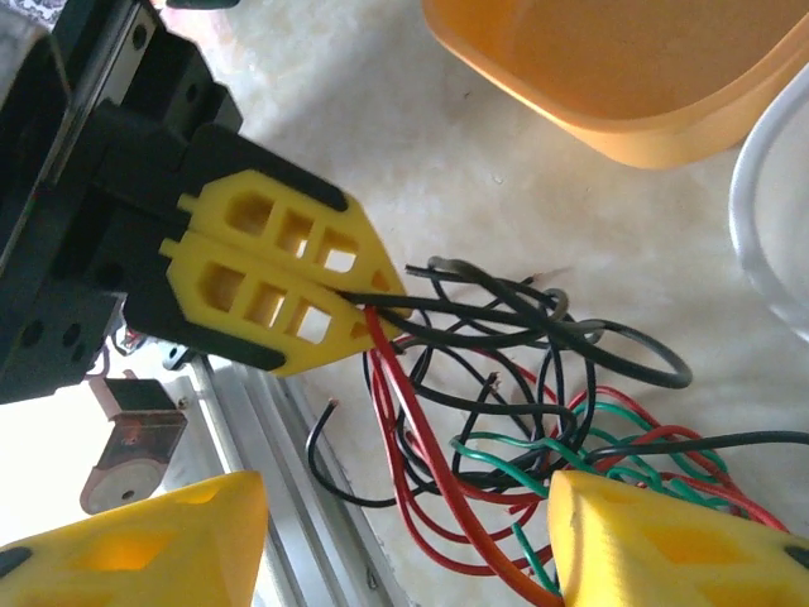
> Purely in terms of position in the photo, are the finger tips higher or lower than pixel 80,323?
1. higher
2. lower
2. lower
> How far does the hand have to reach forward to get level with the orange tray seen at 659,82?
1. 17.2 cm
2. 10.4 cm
1. 17.2 cm
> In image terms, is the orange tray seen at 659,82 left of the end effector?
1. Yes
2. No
2. No
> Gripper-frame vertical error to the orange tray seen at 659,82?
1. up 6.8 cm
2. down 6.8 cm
1. up 6.8 cm
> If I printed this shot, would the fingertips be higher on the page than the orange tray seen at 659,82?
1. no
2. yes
1. no
